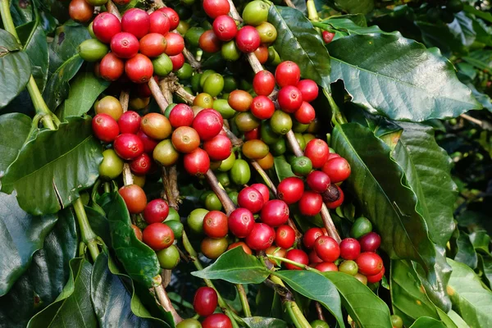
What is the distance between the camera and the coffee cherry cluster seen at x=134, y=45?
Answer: Depth: 33.5 cm.
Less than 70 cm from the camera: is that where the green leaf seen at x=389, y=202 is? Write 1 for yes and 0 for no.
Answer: 1
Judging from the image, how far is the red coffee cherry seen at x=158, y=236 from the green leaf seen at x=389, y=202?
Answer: Looks like 11.2 cm.
